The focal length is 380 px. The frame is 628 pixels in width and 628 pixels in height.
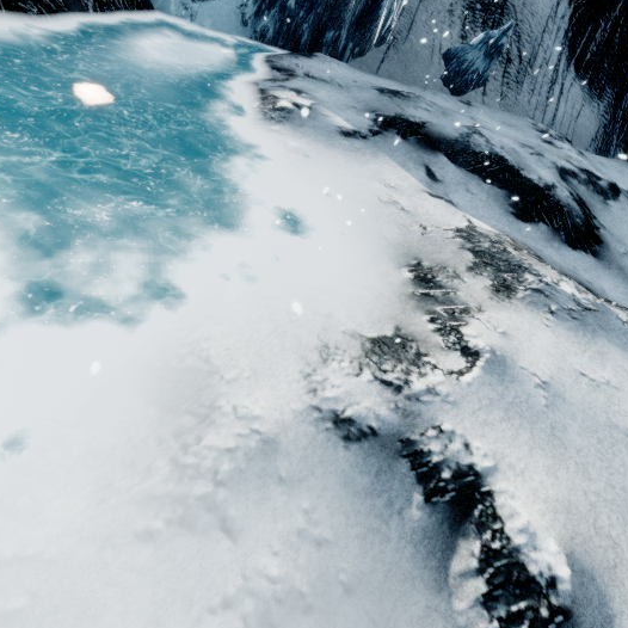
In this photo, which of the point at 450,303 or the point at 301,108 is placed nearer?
the point at 450,303

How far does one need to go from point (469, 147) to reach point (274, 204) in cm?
490

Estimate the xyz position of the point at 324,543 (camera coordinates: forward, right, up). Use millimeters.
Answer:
(2205, 50, -1292)

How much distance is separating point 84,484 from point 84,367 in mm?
813

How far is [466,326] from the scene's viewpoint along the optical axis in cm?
382

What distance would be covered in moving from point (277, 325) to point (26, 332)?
1.85m

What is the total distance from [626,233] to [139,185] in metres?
9.51

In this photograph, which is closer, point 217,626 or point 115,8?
point 217,626

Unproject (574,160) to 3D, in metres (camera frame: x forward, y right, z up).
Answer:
(10.15, 6.67, 3.96)

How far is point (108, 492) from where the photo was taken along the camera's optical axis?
6.72 ft

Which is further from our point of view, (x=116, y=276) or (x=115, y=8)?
(x=115, y=8)

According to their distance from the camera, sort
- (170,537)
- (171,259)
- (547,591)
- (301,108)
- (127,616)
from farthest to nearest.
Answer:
1. (301,108)
2. (171,259)
3. (547,591)
4. (170,537)
5. (127,616)

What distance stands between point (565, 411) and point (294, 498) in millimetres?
2452

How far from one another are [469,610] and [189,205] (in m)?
4.23

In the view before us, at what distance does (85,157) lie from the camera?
429 cm

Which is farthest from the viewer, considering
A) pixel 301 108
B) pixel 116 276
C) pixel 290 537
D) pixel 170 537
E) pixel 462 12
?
pixel 462 12

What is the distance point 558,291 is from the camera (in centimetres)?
460

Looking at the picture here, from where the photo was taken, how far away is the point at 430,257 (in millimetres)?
4769

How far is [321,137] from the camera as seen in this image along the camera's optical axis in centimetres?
645

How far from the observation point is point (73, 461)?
210cm

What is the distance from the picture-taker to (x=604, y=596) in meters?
2.39

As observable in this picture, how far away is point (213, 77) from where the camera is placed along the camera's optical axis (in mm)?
7393

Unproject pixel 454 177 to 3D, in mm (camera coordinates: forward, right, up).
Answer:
(6829, 2451, 2419)
